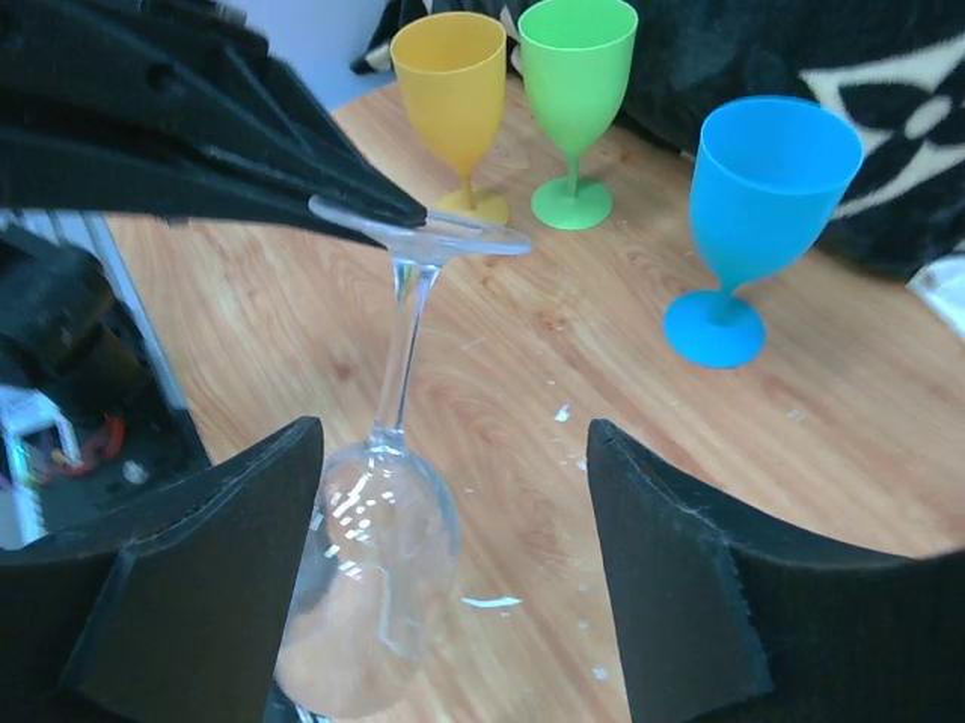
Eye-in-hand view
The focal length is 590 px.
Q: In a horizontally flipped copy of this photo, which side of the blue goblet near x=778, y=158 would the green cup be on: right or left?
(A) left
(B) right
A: (B) right
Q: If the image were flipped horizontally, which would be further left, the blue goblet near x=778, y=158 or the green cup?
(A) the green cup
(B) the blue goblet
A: (B) the blue goblet
